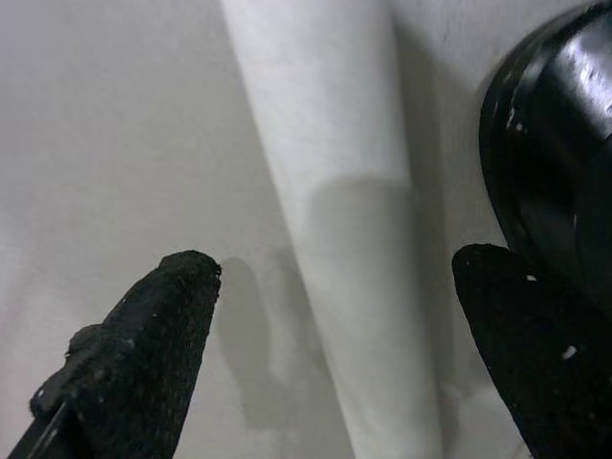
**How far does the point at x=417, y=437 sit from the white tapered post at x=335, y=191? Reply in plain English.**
A straight line from the white tapered post at x=335, y=191 to the point at x=417, y=437 would be 8.9 cm long.

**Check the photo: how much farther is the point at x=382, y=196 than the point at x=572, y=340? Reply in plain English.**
Taking the point at x=572, y=340 as the reference, the point at x=382, y=196 is farther away by 3.5 cm.

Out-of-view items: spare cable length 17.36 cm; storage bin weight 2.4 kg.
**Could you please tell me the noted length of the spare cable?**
17.36 cm

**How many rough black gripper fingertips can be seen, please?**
Two

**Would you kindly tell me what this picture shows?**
It shows a close-up of a long, smooth white object on a pale surface, with two rough black gripper fingers on either side and a shiny black rounded object at the right.

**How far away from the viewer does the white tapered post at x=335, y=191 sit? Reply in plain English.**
From the viewpoint of this photo, the white tapered post at x=335, y=191 is 9.2 cm away.

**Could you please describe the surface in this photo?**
It is a plain, pale grey or off-white surface with some soft shadows on it.

